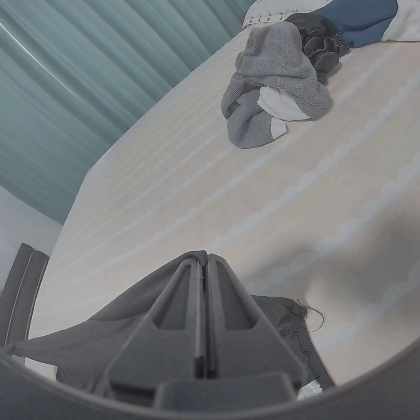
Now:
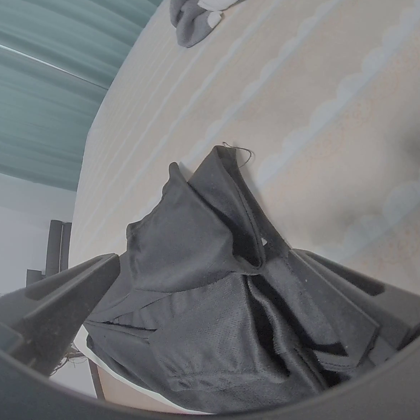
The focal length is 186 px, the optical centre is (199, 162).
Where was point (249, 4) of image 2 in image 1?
[320, 128]
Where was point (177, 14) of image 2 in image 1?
[231, 104]
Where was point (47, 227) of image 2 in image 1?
[16, 248]
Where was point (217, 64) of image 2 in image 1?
[283, 191]
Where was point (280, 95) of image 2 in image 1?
[359, 264]
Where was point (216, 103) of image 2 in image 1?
[283, 244]
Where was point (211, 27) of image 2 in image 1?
[273, 137]
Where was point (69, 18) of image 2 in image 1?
[103, 55]
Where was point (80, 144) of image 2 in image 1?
[76, 177]
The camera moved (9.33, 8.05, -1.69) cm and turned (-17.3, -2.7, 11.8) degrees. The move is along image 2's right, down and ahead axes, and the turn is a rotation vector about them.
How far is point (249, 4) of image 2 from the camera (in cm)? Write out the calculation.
Same point in image 1: (320, 128)
Lens distortion: too large to triangulate
Depth ≈ 21.8 cm
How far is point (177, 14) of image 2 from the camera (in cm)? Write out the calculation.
Same point in image 1: (231, 104)
Lens distortion: too large to triangulate
Depth ≈ 33.3 cm
